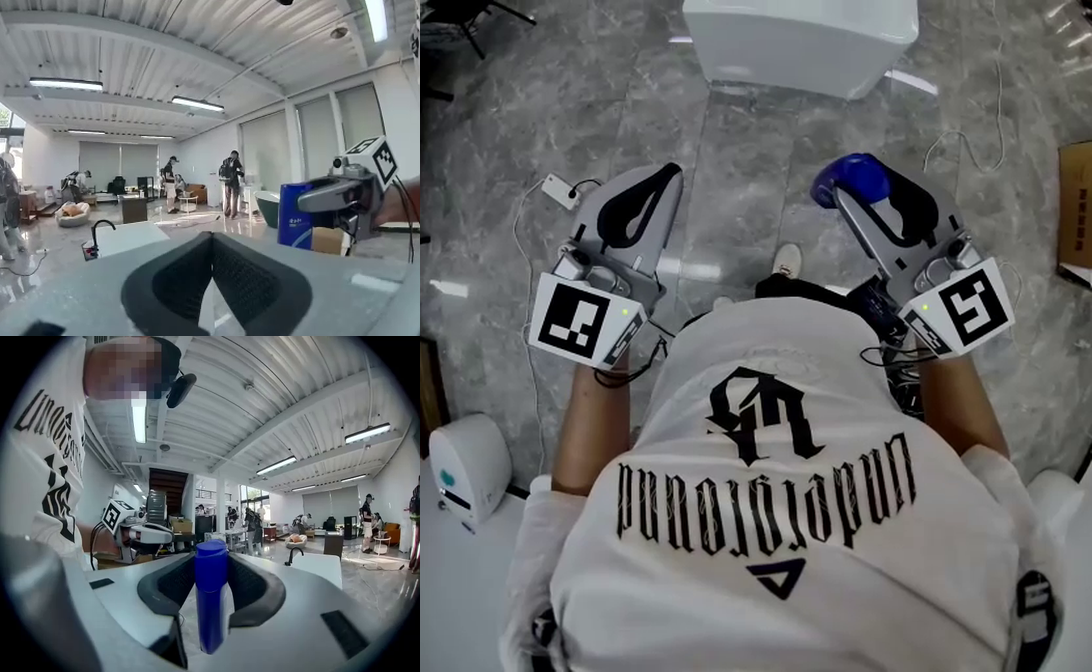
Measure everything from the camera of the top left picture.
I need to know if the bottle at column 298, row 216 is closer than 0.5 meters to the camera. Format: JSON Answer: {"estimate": true}
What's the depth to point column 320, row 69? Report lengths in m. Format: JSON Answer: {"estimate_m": 2.19}
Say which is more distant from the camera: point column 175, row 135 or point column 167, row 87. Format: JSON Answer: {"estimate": "point column 175, row 135"}
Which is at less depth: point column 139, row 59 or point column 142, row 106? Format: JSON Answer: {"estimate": "point column 139, row 59"}
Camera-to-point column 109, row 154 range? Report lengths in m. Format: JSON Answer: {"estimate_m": 5.02}
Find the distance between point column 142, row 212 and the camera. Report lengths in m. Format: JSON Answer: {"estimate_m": 2.87}
